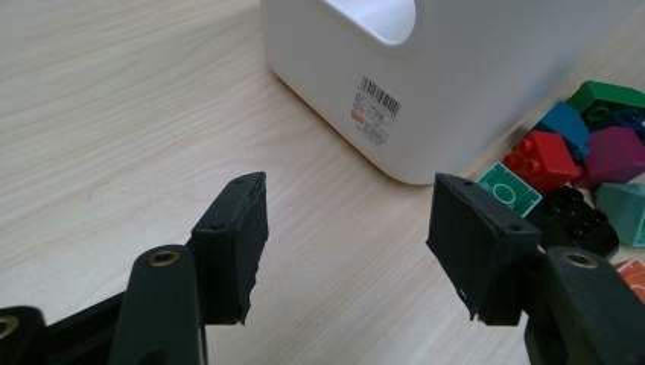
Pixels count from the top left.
[request] Where would the label be in the camera's coordinate system (x right, y up, z backward)? Give x, y, z in mm.
[reply] (28, 38, -168)
